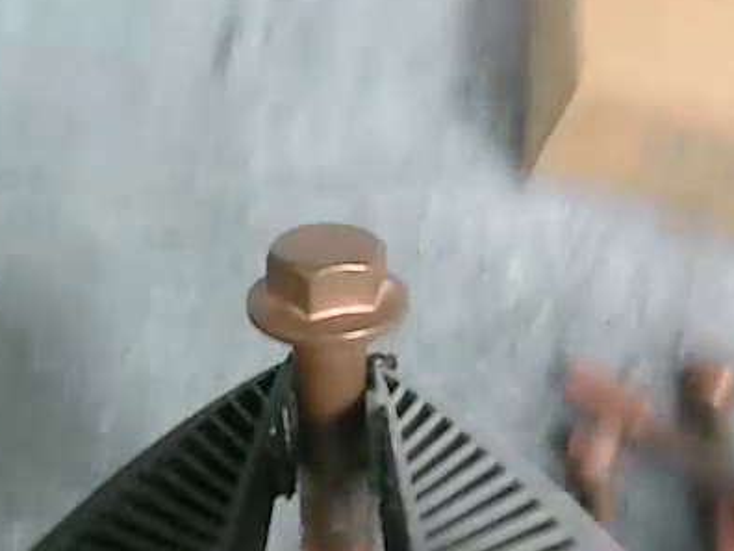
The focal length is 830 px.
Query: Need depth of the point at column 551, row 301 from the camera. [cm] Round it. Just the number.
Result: 27
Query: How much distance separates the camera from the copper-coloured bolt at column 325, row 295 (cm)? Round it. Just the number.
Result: 11
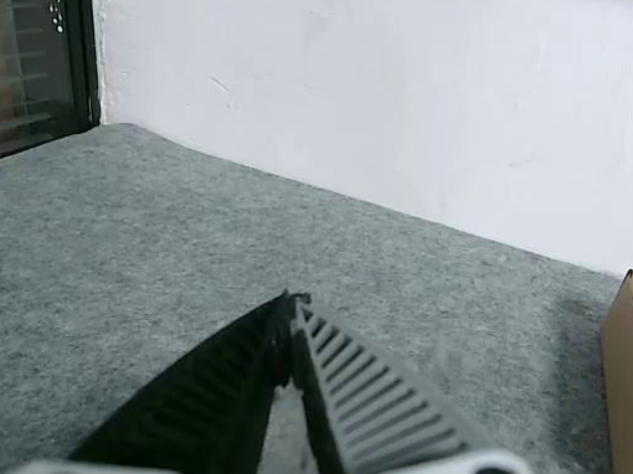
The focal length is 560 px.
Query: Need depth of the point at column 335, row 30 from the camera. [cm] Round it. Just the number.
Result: 46
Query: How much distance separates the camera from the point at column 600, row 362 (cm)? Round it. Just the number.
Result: 36
